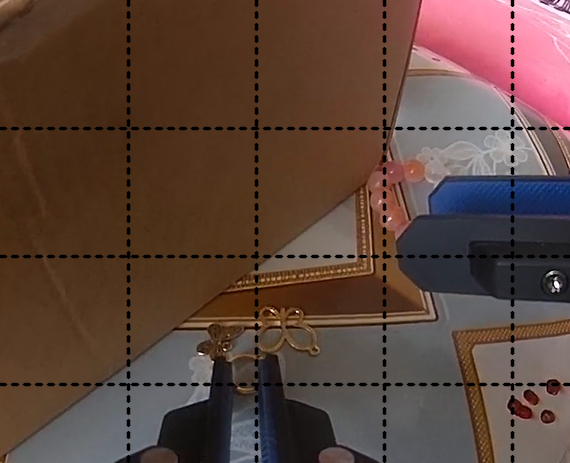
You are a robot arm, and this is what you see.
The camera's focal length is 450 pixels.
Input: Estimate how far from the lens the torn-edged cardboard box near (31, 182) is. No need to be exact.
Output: 7 centimeters.
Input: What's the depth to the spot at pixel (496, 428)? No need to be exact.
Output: 12 centimeters.
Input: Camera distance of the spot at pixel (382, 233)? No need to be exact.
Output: 17 centimeters.
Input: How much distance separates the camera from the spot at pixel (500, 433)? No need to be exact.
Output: 12 centimeters.
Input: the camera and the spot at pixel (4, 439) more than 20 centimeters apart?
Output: No.
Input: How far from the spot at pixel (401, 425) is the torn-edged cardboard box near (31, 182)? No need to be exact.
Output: 12 centimeters.
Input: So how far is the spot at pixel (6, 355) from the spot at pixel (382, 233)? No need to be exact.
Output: 14 centimeters.
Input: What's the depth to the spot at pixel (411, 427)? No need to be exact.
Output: 12 centimeters.
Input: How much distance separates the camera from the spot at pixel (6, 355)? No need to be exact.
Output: 8 centimeters.
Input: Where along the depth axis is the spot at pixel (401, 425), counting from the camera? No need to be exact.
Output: 12 centimeters.
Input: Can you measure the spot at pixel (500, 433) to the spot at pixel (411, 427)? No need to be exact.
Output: 3 centimeters.
